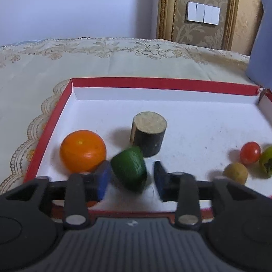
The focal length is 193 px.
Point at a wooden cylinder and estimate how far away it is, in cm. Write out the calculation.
Position in the image: (149, 134)
Edge pixels: (131, 130), (163, 138)
Size in the image = sqrt((163 - 131)**2 + (138 - 130)**2) = 33 px
True size ~ 3.2 cm
Distance = focal length * true size / size in the image = 193 * 3.2 / 33 = 18.7 cm
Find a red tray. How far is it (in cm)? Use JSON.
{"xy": [163, 82], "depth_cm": 26.4}
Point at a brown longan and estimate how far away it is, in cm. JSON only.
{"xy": [236, 173], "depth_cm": 15.0}
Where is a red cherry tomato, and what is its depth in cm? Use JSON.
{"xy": [250, 152], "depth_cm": 17.5}
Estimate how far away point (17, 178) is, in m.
0.160
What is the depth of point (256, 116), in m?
0.256
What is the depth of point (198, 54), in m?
0.489
